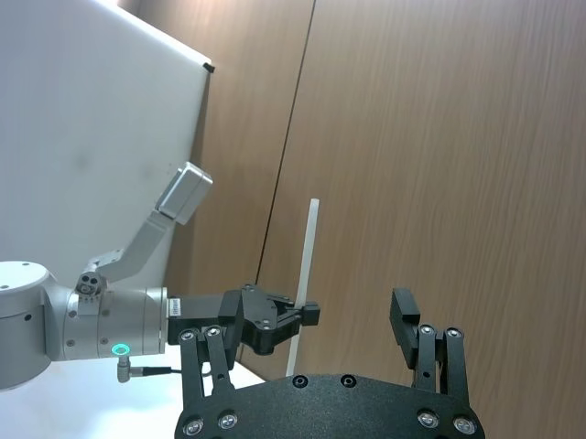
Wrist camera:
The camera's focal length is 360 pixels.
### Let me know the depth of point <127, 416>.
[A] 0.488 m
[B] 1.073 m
A

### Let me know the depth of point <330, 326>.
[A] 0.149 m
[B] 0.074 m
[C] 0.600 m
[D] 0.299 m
C

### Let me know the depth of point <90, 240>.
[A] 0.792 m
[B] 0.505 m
A

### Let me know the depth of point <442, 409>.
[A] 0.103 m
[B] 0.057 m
A

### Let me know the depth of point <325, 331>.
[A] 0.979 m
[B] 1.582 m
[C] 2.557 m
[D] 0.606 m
D

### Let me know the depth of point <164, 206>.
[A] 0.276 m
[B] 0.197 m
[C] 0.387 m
A

